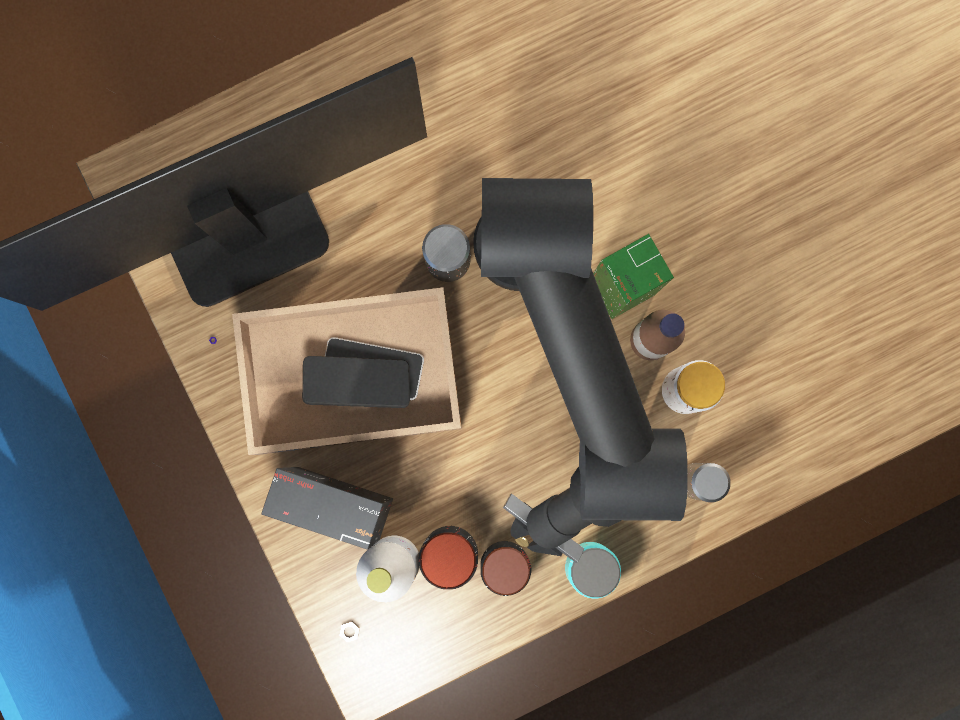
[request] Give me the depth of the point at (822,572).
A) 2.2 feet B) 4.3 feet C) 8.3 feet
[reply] C
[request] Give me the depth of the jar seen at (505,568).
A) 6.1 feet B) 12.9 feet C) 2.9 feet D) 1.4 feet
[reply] A
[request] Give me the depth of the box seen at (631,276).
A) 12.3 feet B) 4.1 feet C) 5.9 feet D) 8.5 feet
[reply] C
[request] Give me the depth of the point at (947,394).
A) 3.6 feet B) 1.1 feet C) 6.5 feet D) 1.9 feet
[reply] C
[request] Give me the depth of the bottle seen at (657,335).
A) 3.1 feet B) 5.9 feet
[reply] B
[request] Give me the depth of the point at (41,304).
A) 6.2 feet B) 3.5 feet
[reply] A
